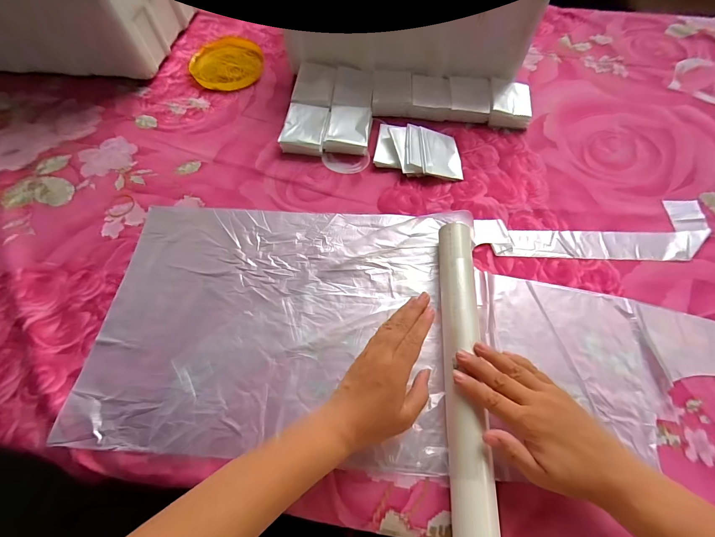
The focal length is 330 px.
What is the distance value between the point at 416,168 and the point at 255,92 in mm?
325

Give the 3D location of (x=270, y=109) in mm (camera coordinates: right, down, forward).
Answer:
(-148, -272, 567)

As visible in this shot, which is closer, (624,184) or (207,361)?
(207,361)

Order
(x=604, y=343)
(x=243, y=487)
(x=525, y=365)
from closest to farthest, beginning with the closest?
(x=243, y=487), (x=525, y=365), (x=604, y=343)

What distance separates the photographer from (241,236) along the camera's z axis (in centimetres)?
45.0

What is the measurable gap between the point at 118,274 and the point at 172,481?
0.257 meters

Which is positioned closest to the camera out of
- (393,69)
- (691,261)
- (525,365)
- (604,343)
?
(525,365)

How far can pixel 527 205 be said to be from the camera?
466mm

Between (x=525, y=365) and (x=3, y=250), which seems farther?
(x=3, y=250)

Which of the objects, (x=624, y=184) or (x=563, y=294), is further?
(x=624, y=184)

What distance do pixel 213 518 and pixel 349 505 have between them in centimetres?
13.4

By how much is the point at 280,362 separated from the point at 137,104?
1.687 feet

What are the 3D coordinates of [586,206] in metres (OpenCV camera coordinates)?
(0.320, -0.087, 0.464)

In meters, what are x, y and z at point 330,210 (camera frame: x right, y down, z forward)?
(-0.039, -0.082, 0.471)

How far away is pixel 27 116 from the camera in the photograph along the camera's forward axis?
531 mm

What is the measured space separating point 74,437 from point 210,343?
6.19 inches

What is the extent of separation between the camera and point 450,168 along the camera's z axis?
484 mm

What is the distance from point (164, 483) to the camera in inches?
13.10

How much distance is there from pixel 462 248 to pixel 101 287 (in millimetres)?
454

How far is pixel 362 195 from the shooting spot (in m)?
0.482

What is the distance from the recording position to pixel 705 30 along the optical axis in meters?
0.627

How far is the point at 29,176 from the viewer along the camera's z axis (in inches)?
19.03

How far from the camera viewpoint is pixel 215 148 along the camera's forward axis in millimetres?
518
